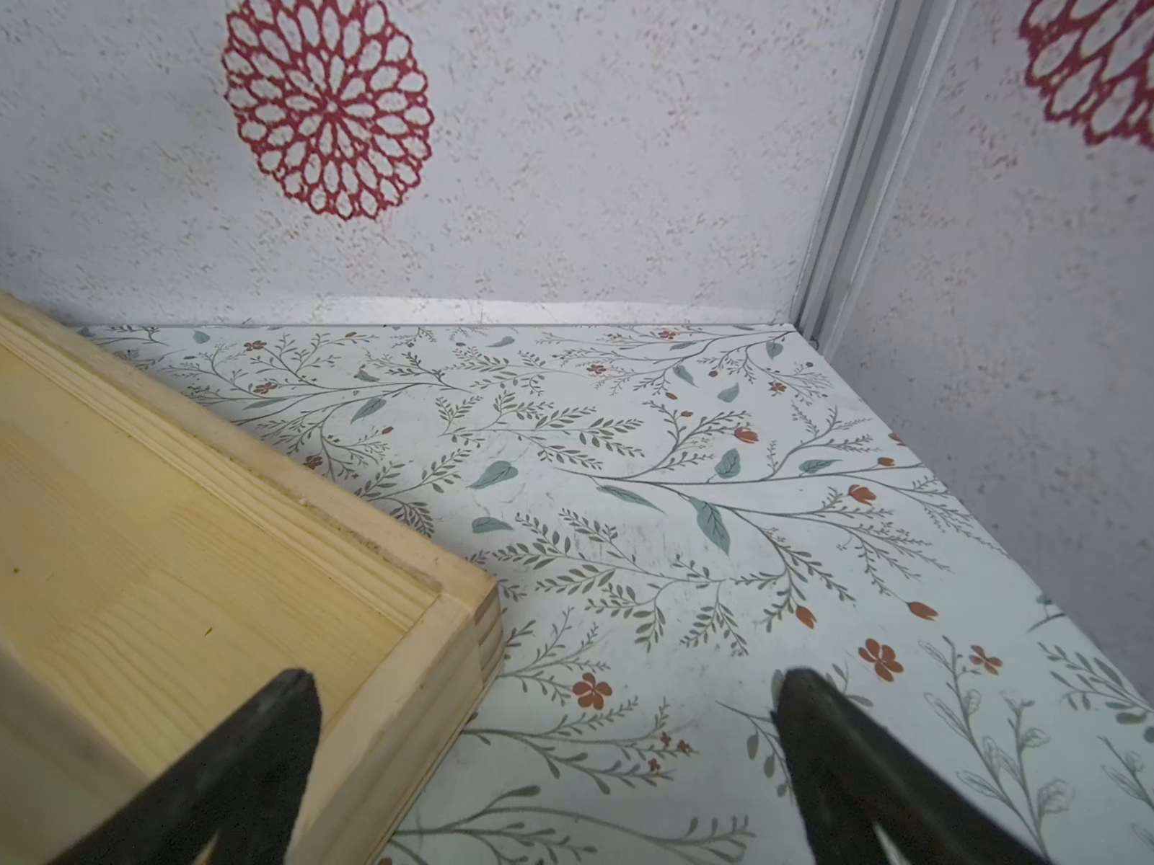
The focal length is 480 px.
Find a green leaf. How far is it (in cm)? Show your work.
Position in the image: (622, 494)
Opposite edges: (599, 486), (655, 505)
Apparent size = sqrt((655 - 599)**2 + (505 - 486)**2) = 59 px
Actual size ~ 3.4 cm
Distance from the camera = focal length * actual size / apparent size = 480 * 3.4 / 59 = 27.7 cm
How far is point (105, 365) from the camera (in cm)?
29.7
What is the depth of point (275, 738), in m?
0.075
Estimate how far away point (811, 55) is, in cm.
39.8
